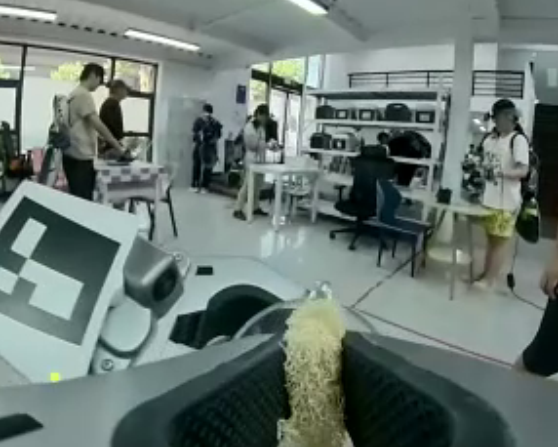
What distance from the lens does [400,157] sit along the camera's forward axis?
10.690 ft

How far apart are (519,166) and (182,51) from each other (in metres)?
6.050

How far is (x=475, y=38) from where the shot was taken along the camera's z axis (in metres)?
2.738

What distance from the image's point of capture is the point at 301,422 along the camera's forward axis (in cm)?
9.4

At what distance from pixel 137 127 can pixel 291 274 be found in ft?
15.938

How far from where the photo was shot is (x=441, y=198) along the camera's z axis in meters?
2.140

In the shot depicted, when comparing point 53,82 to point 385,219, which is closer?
point 385,219

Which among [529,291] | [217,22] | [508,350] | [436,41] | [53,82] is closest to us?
[508,350]

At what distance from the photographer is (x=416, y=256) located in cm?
251.6

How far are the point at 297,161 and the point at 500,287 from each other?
287.3 centimetres

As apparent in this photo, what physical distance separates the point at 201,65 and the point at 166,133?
1.565 meters

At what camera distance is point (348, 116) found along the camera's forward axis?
3765 mm

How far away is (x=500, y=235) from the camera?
6.587 feet

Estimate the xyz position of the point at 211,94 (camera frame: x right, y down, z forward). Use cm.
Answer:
(-143.1, -260.5, 570.4)

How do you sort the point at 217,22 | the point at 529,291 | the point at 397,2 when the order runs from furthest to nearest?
the point at 217,22 > the point at 397,2 > the point at 529,291

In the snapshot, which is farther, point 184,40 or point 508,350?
point 184,40

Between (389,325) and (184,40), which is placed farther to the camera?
(184,40)

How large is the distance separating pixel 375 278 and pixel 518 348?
125.7 centimetres

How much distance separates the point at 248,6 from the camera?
3304 mm

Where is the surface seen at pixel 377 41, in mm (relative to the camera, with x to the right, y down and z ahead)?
(1369, -2595, 3591)

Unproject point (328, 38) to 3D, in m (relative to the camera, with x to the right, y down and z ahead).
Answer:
(0.723, -2.891, 4.027)

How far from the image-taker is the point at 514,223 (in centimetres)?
194.8

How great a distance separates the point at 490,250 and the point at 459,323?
0.801 m
